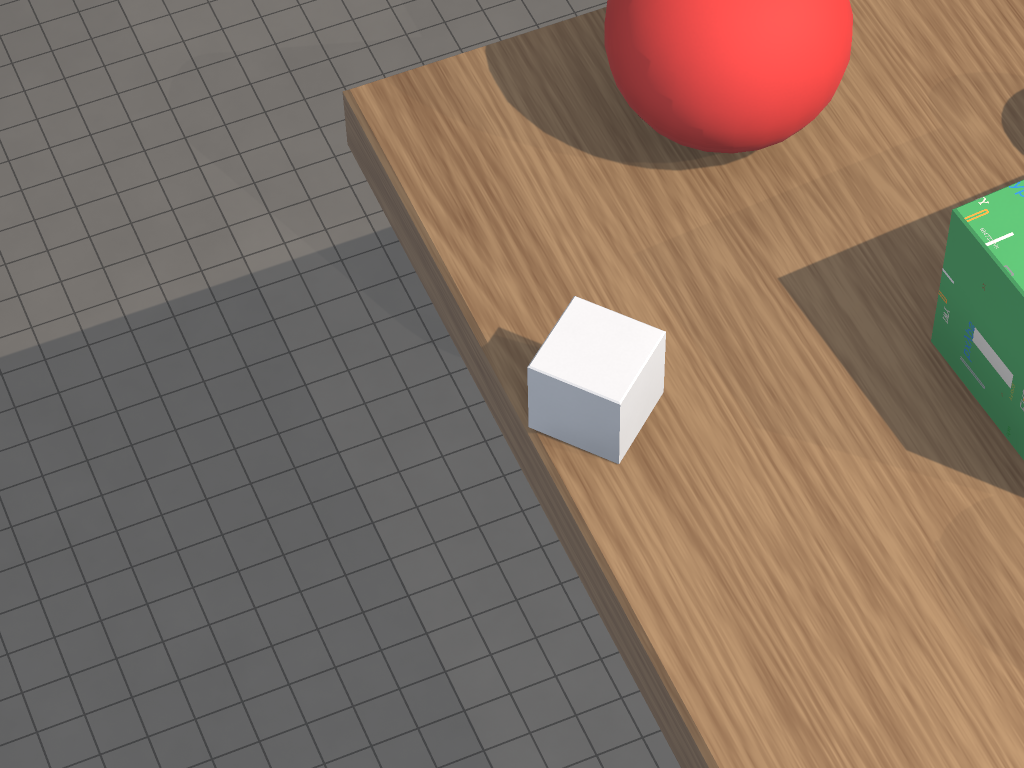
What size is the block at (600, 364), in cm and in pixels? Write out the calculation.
Physical span ≈ 4.2 cm
Opposite edges: (569, 443), (621, 315)
Apparent span = sqrt((621 - 569)^2 + (443 - 315)^2) = 138 px
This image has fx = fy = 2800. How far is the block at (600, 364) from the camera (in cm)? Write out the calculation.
Distance = focal length * physical span / apparent span = 2800 * 4.2 / 138 = 85.2 cm
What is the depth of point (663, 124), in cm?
88.3
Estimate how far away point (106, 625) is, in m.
1.871
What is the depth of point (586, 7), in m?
2.217
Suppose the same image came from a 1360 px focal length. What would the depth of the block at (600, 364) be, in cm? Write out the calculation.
Distance = focal length * physical span / apparent span = 1360 * 4.2 / 138 = 41.4 cm
